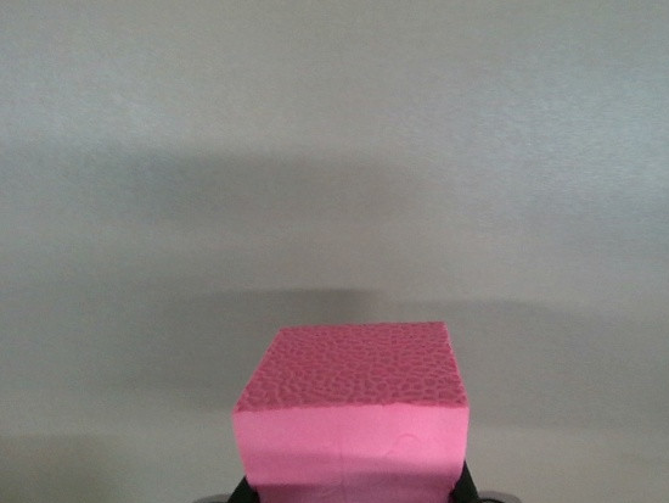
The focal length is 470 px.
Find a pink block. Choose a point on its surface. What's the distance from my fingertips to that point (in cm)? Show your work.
Where the fingertips would meet: at (361, 465), depth ≈ 16.4 cm
Pink block: at (349, 414), depth ≈ 11.7 cm
Ahead = object depth − fingertip depth = 11.7 − 16.4 = -4.7 cm
Right of the fingertips ≈ 0.0 cm
Down from the fingertips ≈ -3.0 cm
Straight-line distance = √(ahead² + right² + down²) = √((-4.7)² + 0.0² + (-3.0)²) = 5.6 cm
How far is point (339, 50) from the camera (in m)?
0.207
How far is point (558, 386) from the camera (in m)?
0.250
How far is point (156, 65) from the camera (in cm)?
20.9
